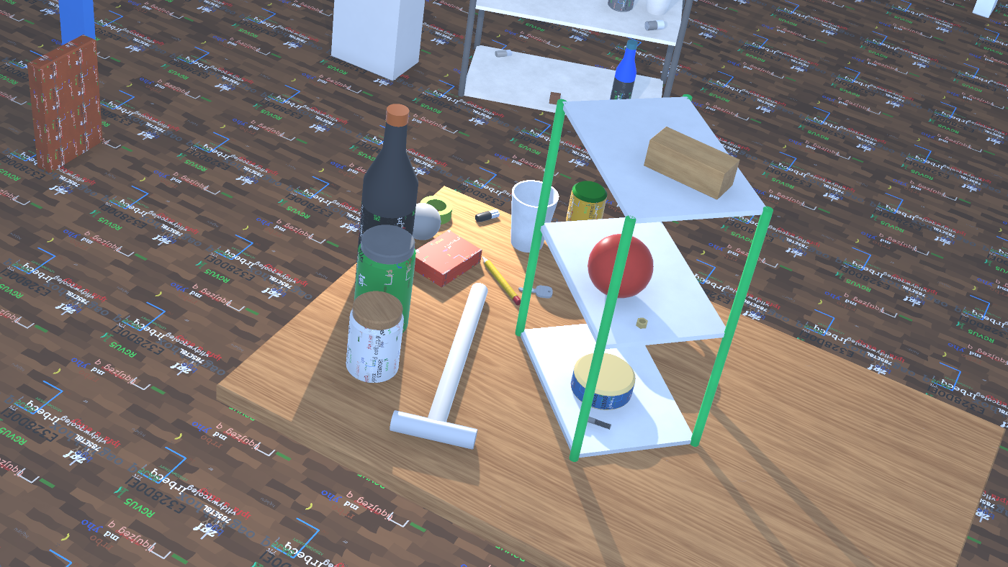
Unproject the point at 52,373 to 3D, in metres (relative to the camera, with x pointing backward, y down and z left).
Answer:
(-2.842, 0.192, 0.958)

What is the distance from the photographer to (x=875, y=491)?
5.806ft

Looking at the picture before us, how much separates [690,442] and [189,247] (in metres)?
1.78

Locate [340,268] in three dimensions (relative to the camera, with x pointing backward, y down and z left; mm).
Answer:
(-3244, -36, 395)

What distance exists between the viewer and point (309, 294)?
3.15 metres

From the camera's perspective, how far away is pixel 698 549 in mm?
1650

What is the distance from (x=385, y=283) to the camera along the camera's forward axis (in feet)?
5.91

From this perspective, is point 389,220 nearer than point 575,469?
No

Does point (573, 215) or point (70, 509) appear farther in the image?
point (70, 509)

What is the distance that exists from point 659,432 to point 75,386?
59.66 inches

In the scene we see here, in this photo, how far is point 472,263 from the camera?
202.0cm

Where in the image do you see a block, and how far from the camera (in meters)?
(691,162), 1.549 meters

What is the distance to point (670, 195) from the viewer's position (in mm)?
1549

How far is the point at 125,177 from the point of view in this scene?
3415 mm

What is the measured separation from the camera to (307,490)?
8.807 feet

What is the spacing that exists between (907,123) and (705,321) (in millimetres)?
2736

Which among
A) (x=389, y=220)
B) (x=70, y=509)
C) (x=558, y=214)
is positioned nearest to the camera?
(x=389, y=220)

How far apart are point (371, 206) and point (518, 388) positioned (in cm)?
32.2

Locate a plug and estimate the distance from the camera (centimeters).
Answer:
(487, 215), 211.6 centimeters
